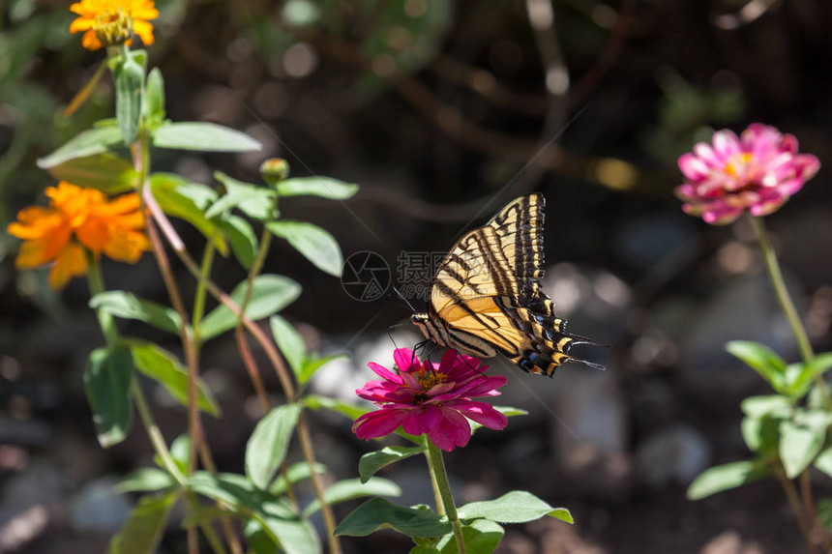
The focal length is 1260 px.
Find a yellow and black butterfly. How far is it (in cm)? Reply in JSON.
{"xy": [498, 294], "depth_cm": 41.5}
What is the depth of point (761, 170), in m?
0.477
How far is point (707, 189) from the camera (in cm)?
47.5
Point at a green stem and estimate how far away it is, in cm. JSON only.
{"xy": [783, 291], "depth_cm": 46.6}
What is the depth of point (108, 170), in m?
0.440
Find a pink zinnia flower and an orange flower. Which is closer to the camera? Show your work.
Pink zinnia flower: pixel (430, 398), depth ≈ 36.5 cm
Orange flower: pixel (78, 231), depth ≈ 46.7 cm
Compare the depths: 36.5 < 46.7
Answer: pink zinnia flower
